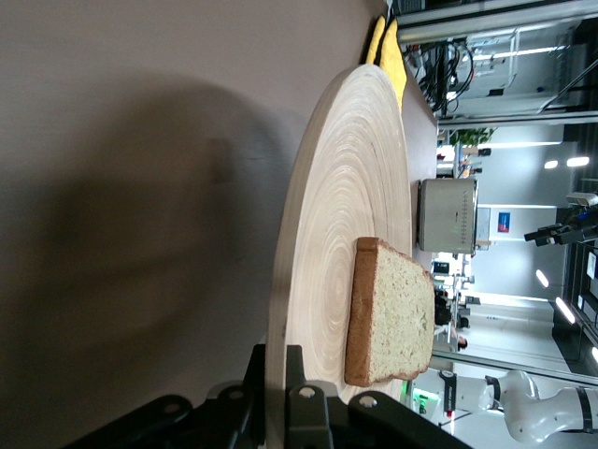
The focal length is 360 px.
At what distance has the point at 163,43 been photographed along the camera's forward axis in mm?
188

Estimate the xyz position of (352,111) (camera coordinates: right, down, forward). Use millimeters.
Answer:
(33, -76, 235)

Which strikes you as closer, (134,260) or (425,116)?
(134,260)

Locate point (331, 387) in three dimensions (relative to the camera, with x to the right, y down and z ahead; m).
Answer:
(0.011, 0.060, 0.137)

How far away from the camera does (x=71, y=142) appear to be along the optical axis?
145 mm

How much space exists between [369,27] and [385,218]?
0.381 meters

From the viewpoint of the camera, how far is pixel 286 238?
134mm

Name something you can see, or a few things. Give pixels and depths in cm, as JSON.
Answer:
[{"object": "plate", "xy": [346, 215], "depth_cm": 26.8}, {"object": "bread", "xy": [396, 323], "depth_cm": 30.9}]

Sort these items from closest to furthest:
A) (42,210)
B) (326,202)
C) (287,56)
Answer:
(42,210) → (326,202) → (287,56)

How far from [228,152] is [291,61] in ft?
0.432

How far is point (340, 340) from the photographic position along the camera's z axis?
0.875 feet

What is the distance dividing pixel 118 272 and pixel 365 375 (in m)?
0.187

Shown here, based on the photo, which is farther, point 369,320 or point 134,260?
point 369,320

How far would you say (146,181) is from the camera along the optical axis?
183 mm

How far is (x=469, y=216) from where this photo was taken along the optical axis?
1.133 m

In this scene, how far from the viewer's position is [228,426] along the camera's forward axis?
9.6 centimetres

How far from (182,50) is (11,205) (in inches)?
4.83

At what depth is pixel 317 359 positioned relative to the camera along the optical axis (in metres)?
0.229
